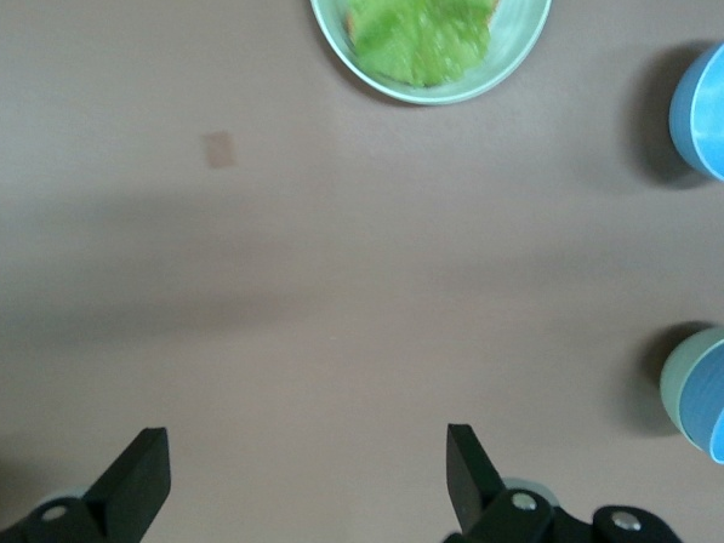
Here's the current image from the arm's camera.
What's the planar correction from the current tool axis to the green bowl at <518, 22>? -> Go 16.0 cm right and 23.9 cm up.
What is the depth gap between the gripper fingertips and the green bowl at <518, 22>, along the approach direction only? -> Around 25.0 cm to go.
